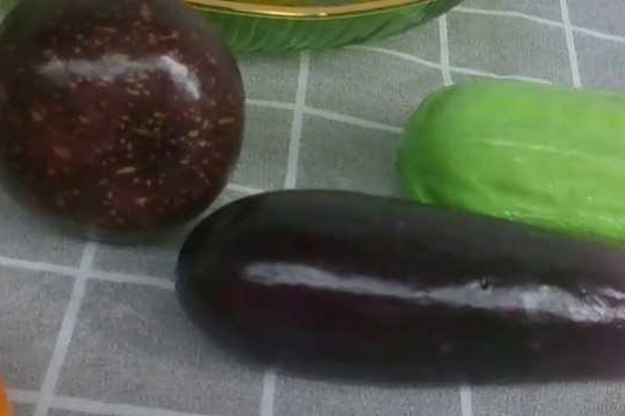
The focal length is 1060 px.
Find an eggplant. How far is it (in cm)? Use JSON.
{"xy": [455, 285], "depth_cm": 24.2}
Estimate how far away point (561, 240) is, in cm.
26.2
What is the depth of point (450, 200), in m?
0.276
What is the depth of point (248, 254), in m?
0.235
